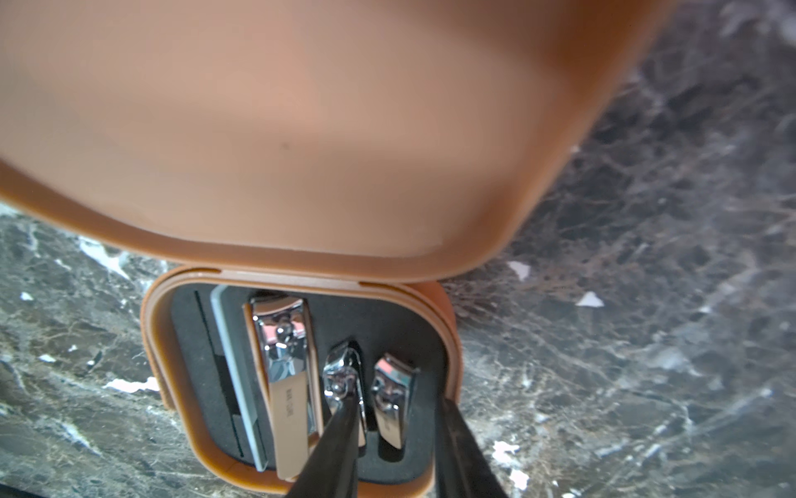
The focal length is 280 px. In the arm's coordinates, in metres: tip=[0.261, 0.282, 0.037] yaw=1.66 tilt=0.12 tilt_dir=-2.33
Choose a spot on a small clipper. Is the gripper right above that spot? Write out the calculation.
Small clipper: at (394, 379)
Where the gripper would land: (397, 405)
Offset right in the image ≈ -0.001 m
Offset up in the image ≈ 0.010 m
Image right, in the arm's axes = (cos(yaw), sin(yaw)) = (cos(1.66), sin(1.66)) = (-0.089, 0.996)
Image up, in the arm's axes = (-sin(yaw), cos(yaw)) = (-0.996, -0.089)
Move = offset right · image right + offset up · image up = -0.001 · (-0.089, 0.996) + 0.010 · (-0.996, -0.089) = (-0.010, -0.002) m
New position = tip + move = (0.261, 0.282) + (-0.010, -0.002) = (0.251, 0.280) m
Distance to move = √((-0.010)² + (-0.002)²) = 0.010 m
Lined up (within 0.02 m)? 0.010 < 0.02, so yes
